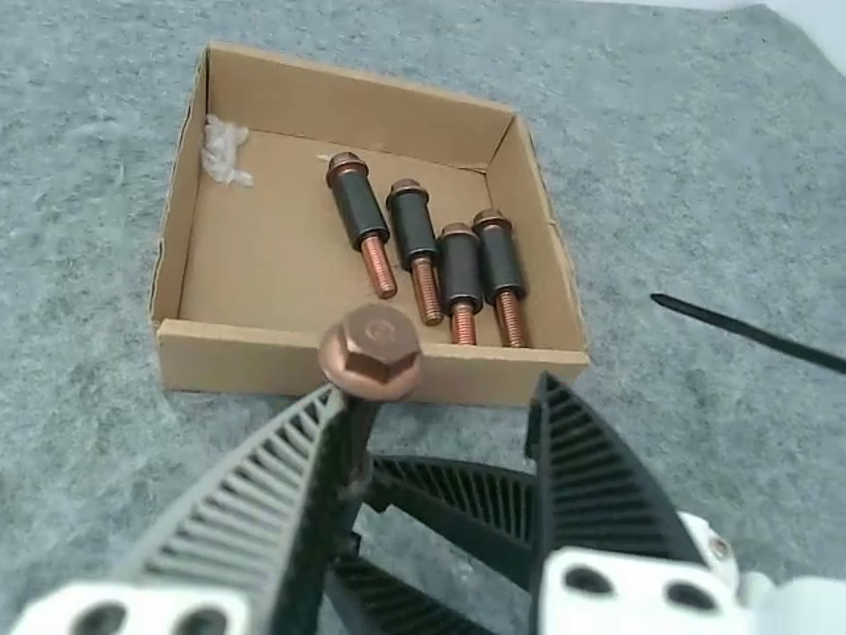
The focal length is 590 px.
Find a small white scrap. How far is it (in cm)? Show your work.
Location: (221, 142)
Opposite edges: (227, 122), (227, 183)
Apparent size = 183 − 122 = 61 px
True size ≈ 2.9 cm
Distance = focal length × true size / apparent size = 590 × 2.9 / 61 = 28.0 cm
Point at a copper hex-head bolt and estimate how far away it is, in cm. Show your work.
Location: (368, 234)
Opposite edges: (347, 231), (383, 219)
Apparent size = √((383 − 347)² + (231 − 219)²) = 38 px
True size ≈ 1.7 cm
Distance = focal length × true size / apparent size = 590 × 1.7 / 38 = 26.4 cm
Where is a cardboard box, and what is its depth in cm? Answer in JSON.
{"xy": [259, 270], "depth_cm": 25.1}
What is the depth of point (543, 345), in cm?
25.6
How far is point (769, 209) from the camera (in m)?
0.395
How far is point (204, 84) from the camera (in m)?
0.266
